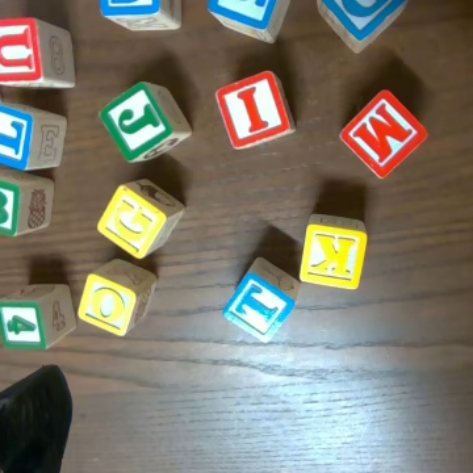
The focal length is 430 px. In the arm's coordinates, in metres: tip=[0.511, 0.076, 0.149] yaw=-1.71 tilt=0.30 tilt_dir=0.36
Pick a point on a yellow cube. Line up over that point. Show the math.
Yellow cube: at (337, 237)
Spot straight below the gripper: (309, 262)
Gap right in the image ≈ 0.013 m
Gap up in the image ≈ 0.014 m
Image right, in the arm's axes = (cos(yaw), sin(yaw)) = (cos(-1.71), sin(-1.71)) = (-0.139, -0.990)
Image up, in the arm's axes = (-sin(yaw), cos(yaw)) = (0.990, -0.139)
Move = gap right × image right + gap up × image up = 0.013 × (-0.139, -0.990) + 0.014 × (0.990, -0.139) = (0.012, -0.015) m
Target = tip + move = (0.511, 0.076) + (0.012, -0.015) = (0.523, 0.061) m
Distance to move = √(0.012² + (-0.015)²) = 0.019 m
Already lined up (within 0.02 m)? 0.019 < 0.02, so yes
